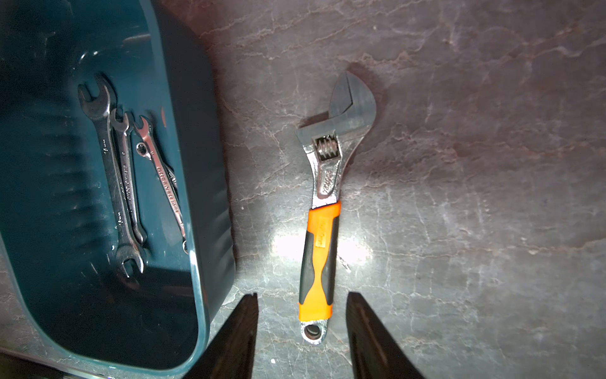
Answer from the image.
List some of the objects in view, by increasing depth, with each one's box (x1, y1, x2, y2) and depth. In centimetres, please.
1. silver open-end wrench: [134, 116, 187, 253], 18.1 cm
2. silver open-end wrench: [109, 108, 147, 244], 18.6 cm
3. silver open-end wrench: [78, 74, 146, 277], 18.7 cm
4. silver open-end wrench: [136, 142, 178, 200], 19.0 cm

